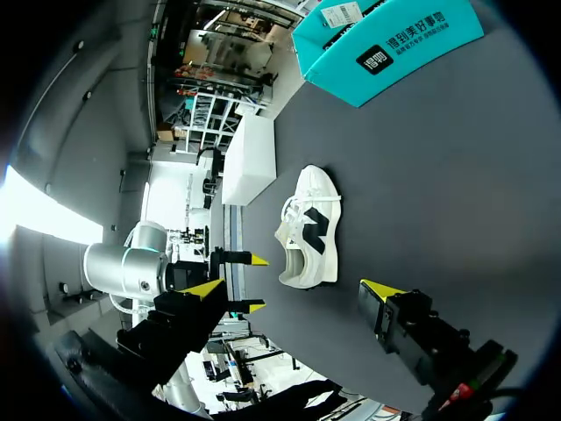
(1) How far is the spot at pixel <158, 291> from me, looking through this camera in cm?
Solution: 22.3
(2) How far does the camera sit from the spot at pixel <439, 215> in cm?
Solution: 21.6
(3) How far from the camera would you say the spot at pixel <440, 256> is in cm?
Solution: 20.9
